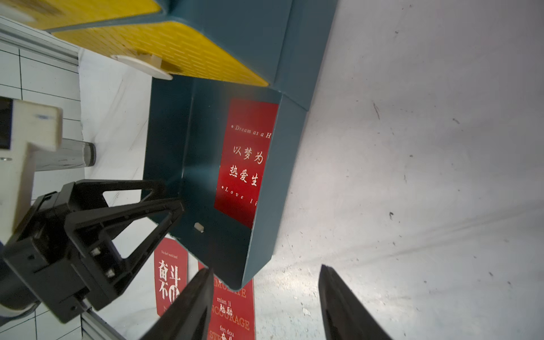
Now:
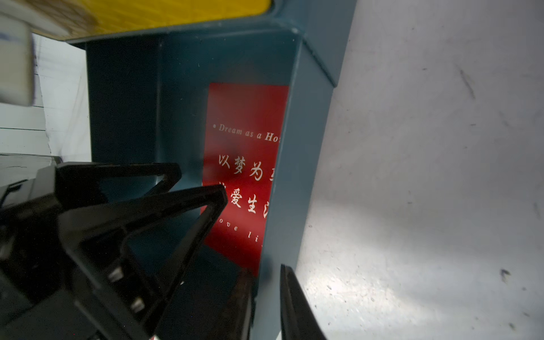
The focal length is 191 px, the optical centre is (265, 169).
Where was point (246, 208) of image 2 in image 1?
[250, 183]
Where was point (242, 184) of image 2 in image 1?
[248, 166]
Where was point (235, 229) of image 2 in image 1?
[241, 197]
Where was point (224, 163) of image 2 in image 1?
[237, 152]
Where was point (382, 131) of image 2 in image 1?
[334, 134]
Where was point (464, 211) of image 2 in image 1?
[373, 181]
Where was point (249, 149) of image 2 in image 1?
[255, 142]
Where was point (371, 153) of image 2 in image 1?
[328, 147]
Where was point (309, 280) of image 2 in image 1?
[289, 229]
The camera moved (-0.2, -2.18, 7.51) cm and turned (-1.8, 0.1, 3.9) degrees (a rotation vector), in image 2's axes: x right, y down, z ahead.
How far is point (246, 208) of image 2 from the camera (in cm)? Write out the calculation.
Match in image 1: (250, 183)
Lens distortion: small
With the camera's turn undone = (250, 183) rotated by (1.8, -0.1, -3.9) degrees = (250, 178)
Parallax in y = 178 - 208 = -30 px
Pixels from centre = 178 - 169 = 9 px
Depth = (focal length · move down - pixels from centre · move ahead) / parallax = (191 · (-2.18) - 9 · 7.51) / (-30) = (-416.38 - 67.59) / (-30) = -483.97 / (-30) = 16.1 cm
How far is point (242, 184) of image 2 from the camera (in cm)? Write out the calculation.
Match in image 1: (248, 166)
Lens distortion: small
With the camera's turn undone = (248, 166) rotated by (1.8, -0.1, -3.9) degrees = (247, 161)
Parallax in y = 161 - 184 = -23 px
Pixels from centre = 161 - 169 = -8 px
Depth = (focal length · move down - pixels from centre · move ahead) / parallax = (191 · (-2.18) - (-8) · 7.51) / (-23) = (-416.38 - (-60.08)) / (-23) = -356.3 / (-23) = 15.5 cm
